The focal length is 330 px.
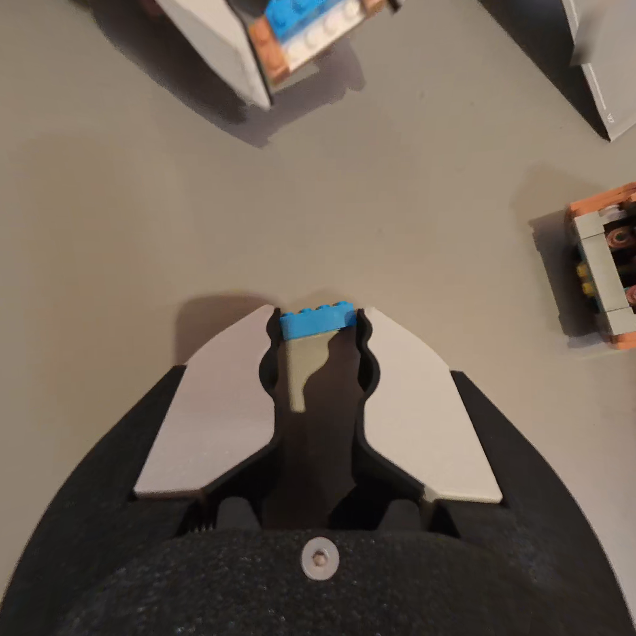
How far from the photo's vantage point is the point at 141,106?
0.162m

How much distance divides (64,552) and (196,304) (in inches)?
4.20

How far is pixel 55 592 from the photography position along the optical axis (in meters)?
0.047

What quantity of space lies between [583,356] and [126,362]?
0.208 metres

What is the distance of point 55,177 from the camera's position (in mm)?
154

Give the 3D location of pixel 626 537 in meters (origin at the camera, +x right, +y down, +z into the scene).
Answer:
(0.135, 0.097, 0.139)

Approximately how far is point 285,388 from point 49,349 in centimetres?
10.3

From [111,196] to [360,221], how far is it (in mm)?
117

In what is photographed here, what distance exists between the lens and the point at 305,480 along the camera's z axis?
13.7 cm

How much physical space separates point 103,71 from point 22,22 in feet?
0.154

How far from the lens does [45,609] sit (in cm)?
4.6

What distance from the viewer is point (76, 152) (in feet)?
0.513

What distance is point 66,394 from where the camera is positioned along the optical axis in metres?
0.138

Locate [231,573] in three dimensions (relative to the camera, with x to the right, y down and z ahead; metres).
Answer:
(-0.013, 0.038, 0.047)

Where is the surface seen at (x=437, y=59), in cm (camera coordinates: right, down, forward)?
(6.2, -13.5, 17.6)

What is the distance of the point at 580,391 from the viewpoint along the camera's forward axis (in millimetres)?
150

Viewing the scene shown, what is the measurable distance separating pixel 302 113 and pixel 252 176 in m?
0.042

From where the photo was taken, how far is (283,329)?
5.42 inches
